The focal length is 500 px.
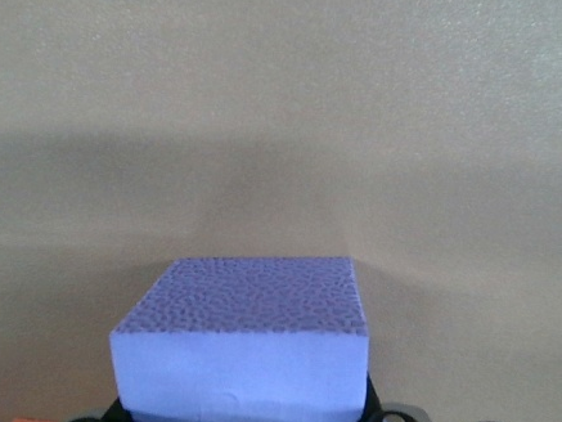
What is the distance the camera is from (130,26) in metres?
0.159

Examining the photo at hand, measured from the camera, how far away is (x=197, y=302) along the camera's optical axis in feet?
0.429

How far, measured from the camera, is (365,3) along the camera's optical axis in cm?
15.2

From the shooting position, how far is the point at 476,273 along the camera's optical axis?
0.548 ft

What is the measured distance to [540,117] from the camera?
0.155 meters

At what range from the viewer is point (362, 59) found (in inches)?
6.12

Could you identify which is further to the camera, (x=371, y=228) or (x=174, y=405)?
(x=371, y=228)

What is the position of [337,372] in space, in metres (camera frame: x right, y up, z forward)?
(0.013, -0.037, 0.116)

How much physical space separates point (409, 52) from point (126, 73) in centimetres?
9.2

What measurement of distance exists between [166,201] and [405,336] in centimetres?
9.5

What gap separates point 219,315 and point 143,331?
0.060 ft

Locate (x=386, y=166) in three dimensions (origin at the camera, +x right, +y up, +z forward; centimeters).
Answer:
(3.4, 1.5, 16.2)

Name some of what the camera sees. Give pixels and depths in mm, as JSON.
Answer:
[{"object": "purple cube", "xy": [243, 348], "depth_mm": 113}]

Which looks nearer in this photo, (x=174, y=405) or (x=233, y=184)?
(x=174, y=405)

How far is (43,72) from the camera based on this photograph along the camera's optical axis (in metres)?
0.164

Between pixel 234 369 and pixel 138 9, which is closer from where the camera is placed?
pixel 234 369

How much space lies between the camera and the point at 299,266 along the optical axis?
6.32 inches

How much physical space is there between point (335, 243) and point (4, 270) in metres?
0.119
